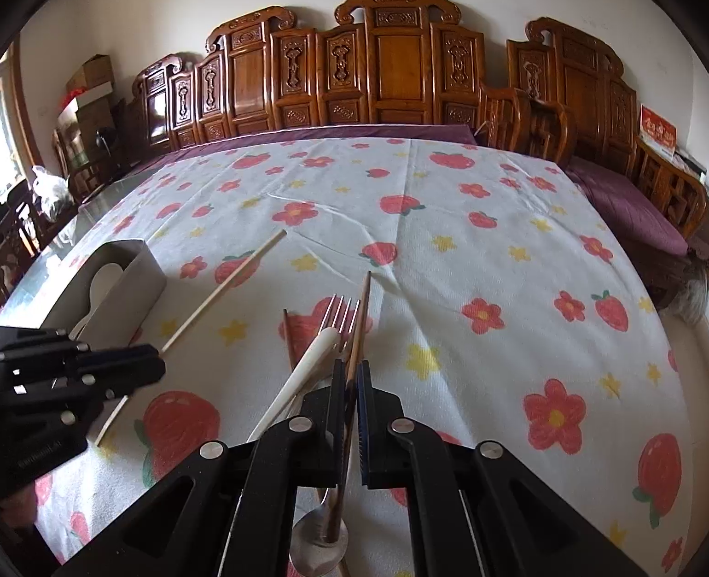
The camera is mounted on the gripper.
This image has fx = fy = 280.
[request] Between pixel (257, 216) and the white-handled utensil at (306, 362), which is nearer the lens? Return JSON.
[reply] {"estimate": "white-handled utensil at (306, 362)"}
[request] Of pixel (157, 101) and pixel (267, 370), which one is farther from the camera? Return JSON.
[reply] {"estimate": "pixel (157, 101)"}
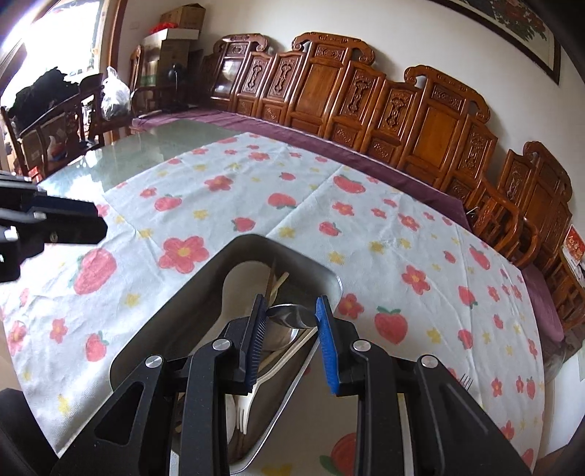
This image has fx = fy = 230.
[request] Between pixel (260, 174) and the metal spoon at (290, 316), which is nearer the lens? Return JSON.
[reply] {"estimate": "metal spoon at (290, 316)"}
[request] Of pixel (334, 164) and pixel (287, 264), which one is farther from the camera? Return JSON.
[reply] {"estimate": "pixel (334, 164)"}
